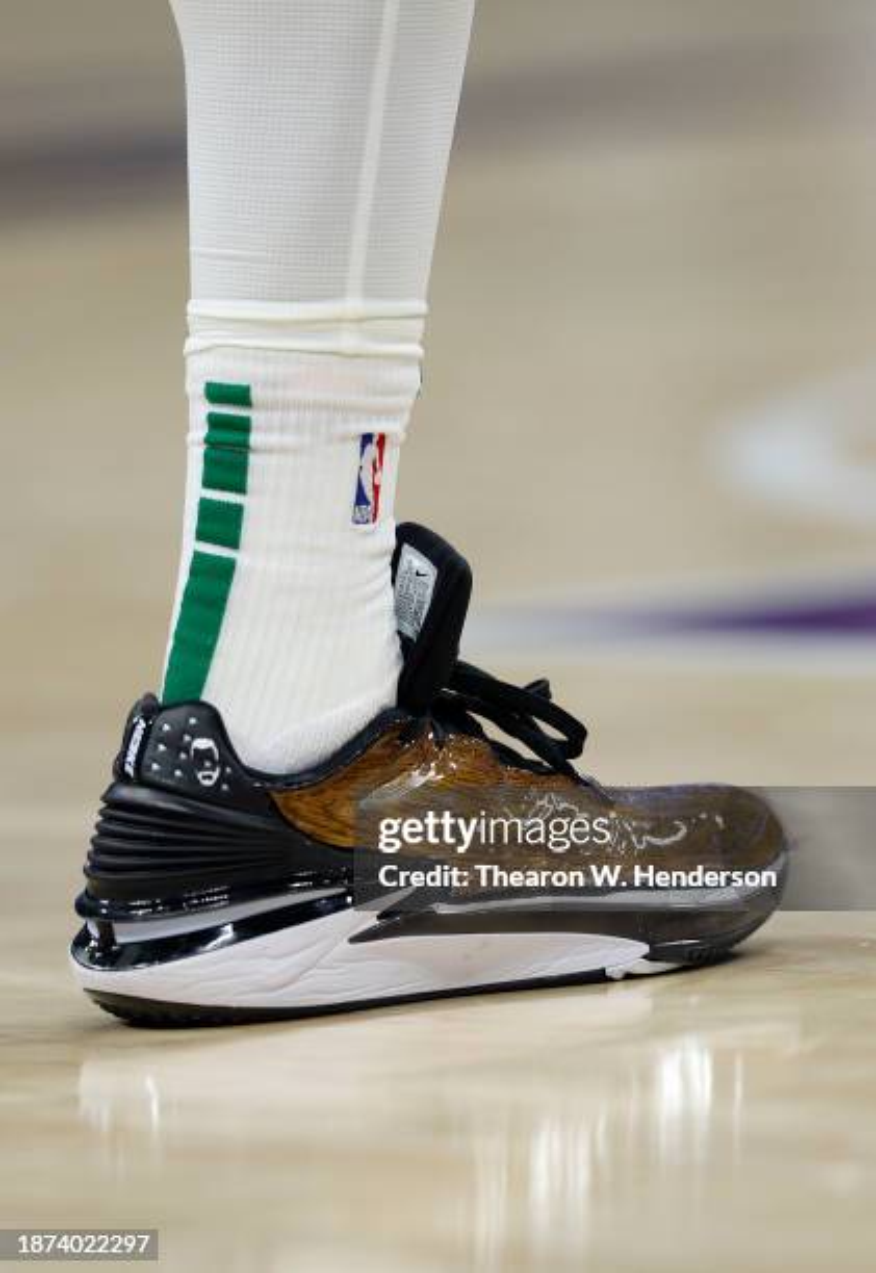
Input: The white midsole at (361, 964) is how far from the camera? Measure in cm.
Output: Approx. 178.5 centimeters
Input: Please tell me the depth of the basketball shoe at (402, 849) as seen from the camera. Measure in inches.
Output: Approx. 71.1 inches
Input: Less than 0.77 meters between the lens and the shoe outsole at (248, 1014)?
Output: Nope
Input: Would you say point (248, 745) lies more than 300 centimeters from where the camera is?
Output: Nope
